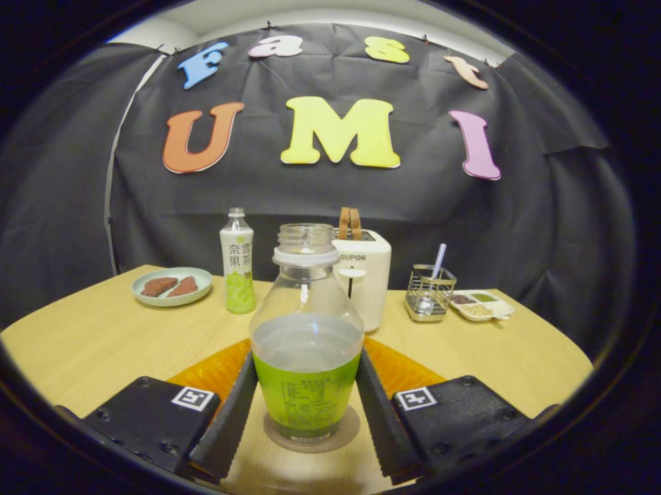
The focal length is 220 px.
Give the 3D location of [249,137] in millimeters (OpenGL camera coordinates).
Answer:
(-223, 369, -533)

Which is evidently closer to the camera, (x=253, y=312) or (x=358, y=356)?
(x=358, y=356)

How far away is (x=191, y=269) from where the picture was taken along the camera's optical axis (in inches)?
19.91

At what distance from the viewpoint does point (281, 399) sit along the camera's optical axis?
9.7 cm

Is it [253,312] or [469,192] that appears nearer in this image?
[253,312]

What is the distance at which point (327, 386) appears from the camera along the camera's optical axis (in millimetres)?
96

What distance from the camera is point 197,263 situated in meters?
0.588

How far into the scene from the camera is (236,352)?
0.113 metres

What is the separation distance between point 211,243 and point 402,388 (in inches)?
24.94

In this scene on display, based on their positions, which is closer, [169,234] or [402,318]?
[402,318]

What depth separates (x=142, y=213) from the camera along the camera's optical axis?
542mm

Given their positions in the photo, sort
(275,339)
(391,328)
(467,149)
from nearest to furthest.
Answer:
(275,339), (391,328), (467,149)

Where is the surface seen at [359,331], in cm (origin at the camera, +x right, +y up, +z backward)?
(1.7, -5.2, -11.2)

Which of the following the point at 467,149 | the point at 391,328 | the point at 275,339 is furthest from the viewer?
the point at 467,149

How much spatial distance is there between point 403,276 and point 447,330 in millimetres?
282

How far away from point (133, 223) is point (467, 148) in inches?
45.75

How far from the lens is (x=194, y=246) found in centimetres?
57.8

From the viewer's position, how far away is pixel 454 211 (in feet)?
1.863

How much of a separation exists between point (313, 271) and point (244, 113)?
684 millimetres

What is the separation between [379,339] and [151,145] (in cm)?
93.6

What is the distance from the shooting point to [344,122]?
0.541 metres

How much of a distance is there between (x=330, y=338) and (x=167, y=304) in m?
0.407

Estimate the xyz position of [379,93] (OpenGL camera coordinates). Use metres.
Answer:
(0.174, 0.572, -0.531)
